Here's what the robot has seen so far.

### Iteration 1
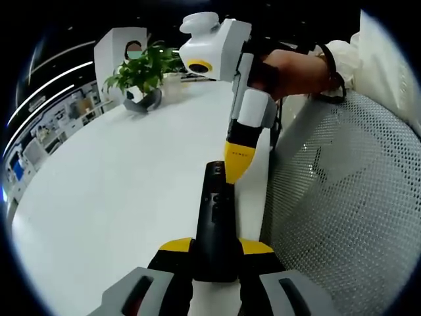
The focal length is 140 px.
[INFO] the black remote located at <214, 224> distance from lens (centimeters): 11.4
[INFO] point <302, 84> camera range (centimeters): 11.8
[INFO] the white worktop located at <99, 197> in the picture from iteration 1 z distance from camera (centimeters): 16.3
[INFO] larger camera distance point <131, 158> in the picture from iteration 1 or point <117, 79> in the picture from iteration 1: point <117, 79> in the picture from iteration 1

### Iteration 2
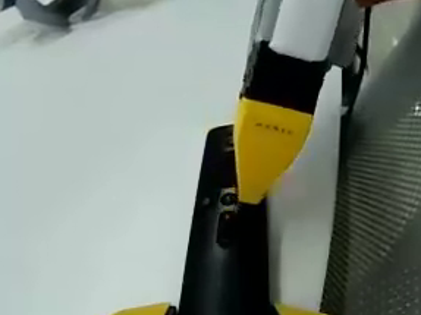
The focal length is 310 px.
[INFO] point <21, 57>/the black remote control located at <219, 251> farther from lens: point <21, 57>
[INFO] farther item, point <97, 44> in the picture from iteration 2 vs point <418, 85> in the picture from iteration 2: point <97, 44> in the picture from iteration 2

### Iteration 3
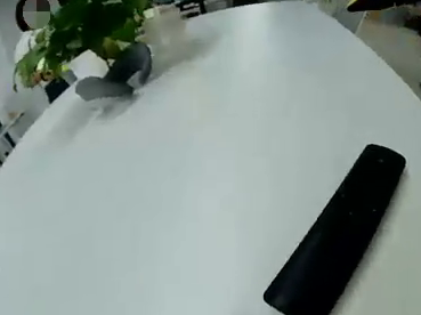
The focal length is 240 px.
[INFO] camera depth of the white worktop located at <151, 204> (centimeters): 21.0
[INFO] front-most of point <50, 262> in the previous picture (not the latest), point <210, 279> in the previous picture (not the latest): point <210, 279> in the previous picture (not the latest)
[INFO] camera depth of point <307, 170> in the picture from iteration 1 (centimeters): 13.9
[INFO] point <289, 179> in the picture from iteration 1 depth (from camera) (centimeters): 16.0
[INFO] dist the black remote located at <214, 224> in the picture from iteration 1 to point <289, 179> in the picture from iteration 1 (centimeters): 11.1
